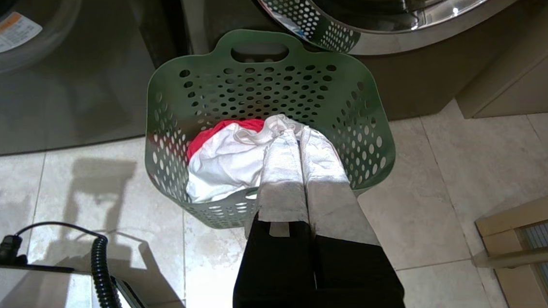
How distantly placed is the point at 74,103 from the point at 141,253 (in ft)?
1.15

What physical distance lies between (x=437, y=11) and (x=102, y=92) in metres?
0.65

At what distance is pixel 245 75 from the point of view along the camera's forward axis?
61.6 cm

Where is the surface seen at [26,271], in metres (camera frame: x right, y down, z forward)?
(-0.349, 0.166, 0.445)

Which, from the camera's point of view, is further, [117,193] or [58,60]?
[117,193]

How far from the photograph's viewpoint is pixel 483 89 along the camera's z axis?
82.5 centimetres

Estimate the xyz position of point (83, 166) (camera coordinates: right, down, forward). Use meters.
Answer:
(-0.470, 0.031, 0.777)

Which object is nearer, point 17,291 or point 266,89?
point 17,291

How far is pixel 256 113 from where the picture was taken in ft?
2.40

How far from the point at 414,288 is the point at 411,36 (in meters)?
0.55

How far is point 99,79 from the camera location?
608 millimetres

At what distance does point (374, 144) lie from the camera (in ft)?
1.87

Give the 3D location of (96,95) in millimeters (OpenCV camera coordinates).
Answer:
(-363, -120, 643)

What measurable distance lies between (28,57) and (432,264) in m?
0.92

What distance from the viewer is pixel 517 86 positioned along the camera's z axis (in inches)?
30.60

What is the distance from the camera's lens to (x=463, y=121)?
909 millimetres

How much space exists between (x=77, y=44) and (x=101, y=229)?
40.9 cm

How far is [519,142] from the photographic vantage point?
0.90 meters

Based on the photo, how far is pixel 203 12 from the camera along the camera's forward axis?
0.50 meters

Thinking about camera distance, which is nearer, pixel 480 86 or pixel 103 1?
pixel 103 1

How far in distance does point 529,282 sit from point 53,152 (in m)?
1.12
